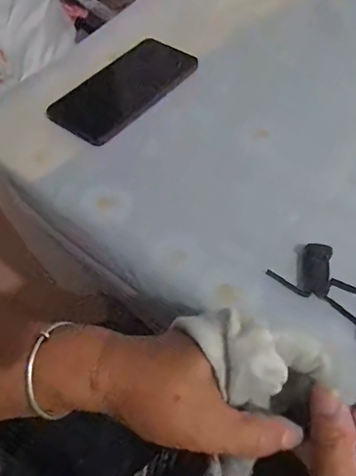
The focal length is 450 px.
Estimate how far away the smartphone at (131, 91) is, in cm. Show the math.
Edge pixels: (68, 131), (183, 51)
True size across the view ≈ 15.1 cm
Size in pixels = √((183 − 68)² + (131 − 51)²) = 140 px
Depth = focal length × true size / size in pixels = 450 × 15.1 / 140 = 48.5 cm
